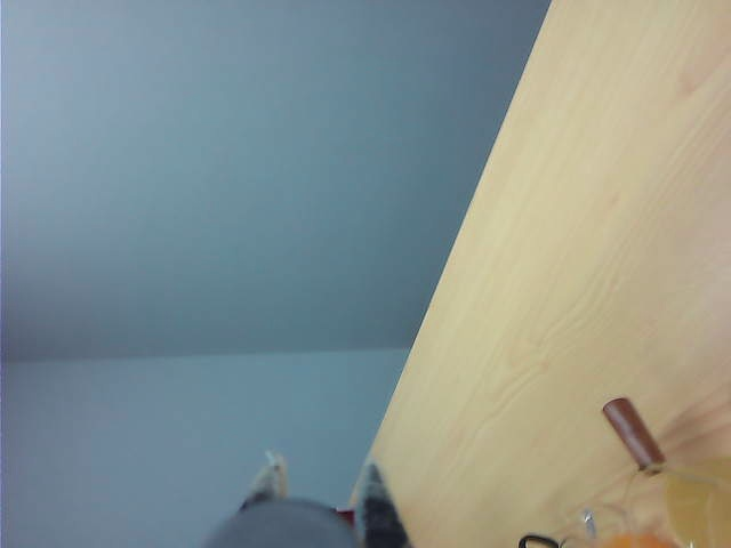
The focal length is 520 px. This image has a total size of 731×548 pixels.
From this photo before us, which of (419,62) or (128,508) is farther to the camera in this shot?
(128,508)

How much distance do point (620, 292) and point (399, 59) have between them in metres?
1.339

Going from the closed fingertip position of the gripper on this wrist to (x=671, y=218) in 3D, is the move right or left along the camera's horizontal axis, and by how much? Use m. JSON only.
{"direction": "right", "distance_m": 0.201}

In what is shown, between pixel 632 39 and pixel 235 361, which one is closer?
pixel 632 39

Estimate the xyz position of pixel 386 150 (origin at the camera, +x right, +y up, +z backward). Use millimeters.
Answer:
(51, 427, -1813)

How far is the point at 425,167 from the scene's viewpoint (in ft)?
6.276

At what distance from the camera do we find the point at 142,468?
2175mm

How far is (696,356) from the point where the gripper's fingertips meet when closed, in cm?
30.4

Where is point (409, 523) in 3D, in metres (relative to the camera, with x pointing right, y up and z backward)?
(0.061, -0.410, -0.851)

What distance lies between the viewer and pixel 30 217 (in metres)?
1.800

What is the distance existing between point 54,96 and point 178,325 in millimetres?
1163

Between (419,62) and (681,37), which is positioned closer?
(681,37)

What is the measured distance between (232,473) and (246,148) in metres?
1.381

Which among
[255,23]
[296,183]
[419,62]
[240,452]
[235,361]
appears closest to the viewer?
[255,23]

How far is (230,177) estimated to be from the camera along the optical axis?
5.873 feet

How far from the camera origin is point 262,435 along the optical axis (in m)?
2.371

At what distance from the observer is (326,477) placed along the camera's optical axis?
230.1 centimetres

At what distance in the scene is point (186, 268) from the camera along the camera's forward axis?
6.928 ft

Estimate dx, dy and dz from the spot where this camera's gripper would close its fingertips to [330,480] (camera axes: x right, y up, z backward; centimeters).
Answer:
(-17.3, -87.9, -220.1)

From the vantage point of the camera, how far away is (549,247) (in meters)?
0.464

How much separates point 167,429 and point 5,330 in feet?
2.622

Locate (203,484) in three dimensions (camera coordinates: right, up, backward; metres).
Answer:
(-0.702, -0.886, -2.178)

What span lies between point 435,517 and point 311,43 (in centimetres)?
124.9

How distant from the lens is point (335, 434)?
244.9 centimetres

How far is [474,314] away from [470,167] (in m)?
1.435

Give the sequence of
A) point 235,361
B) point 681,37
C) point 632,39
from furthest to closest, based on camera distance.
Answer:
point 235,361
point 632,39
point 681,37

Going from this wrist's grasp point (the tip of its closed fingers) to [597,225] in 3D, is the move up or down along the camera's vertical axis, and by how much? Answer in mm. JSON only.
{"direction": "up", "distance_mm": 73}
